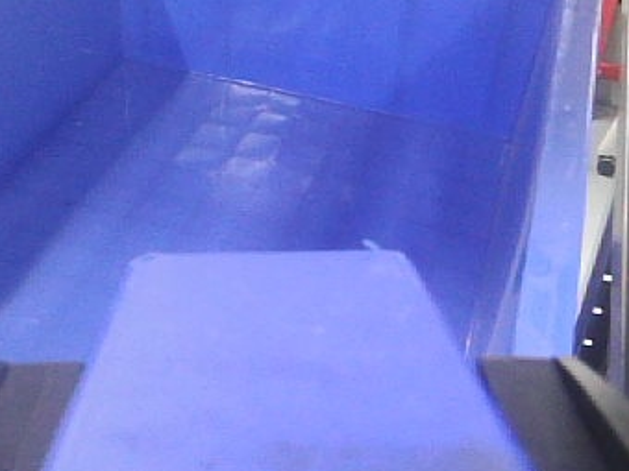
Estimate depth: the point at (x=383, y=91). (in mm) Its depth is about 659mm.
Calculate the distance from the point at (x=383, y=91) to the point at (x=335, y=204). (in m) Looks like 0.113m.
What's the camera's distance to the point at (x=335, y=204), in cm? Looks like 59.3cm.
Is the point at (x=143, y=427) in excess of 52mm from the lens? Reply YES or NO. YES.
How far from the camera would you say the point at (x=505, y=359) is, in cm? I'd estimate 11.5cm.
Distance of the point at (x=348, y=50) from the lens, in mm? It's 649mm away.
